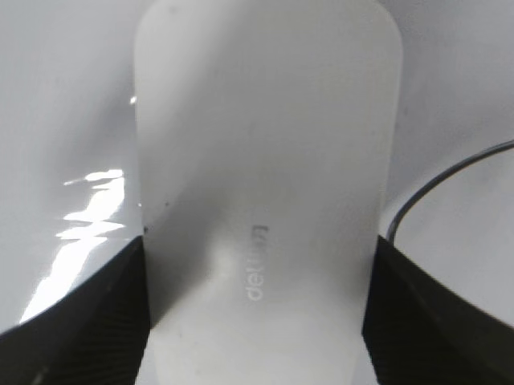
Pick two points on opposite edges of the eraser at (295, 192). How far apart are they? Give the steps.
True size: about 5.9 cm
Edges: (140, 192), (384, 192)
Size in the image = 384 - 140 = 244 px
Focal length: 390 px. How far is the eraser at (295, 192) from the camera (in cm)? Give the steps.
Depth = focal length * true size / size in the image = 390 * 5.9 / 244 = 9.4 cm
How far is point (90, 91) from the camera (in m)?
0.128
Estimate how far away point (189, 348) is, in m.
0.111
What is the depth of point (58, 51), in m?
0.123
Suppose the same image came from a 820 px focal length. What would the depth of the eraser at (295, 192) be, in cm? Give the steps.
Depth = focal length * true size / size in the image = 820 * 5.9 / 244 = 19.8 cm
